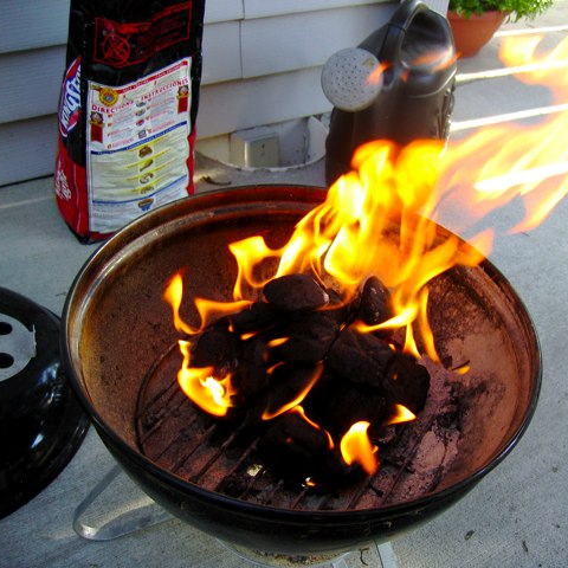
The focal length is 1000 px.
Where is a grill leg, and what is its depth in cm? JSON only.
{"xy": [114, 514], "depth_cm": 91.2}
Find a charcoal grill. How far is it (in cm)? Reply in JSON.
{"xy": [225, 459], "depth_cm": 83.2}
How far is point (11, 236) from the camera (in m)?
1.165
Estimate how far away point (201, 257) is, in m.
0.894
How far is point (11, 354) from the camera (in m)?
0.930
